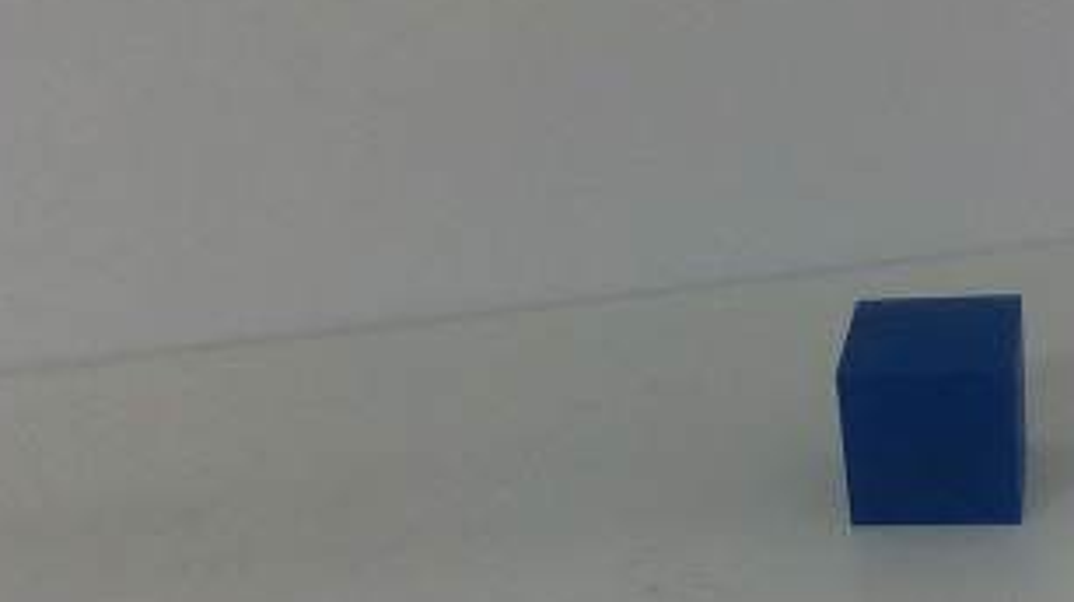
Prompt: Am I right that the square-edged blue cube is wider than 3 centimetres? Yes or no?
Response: Yes

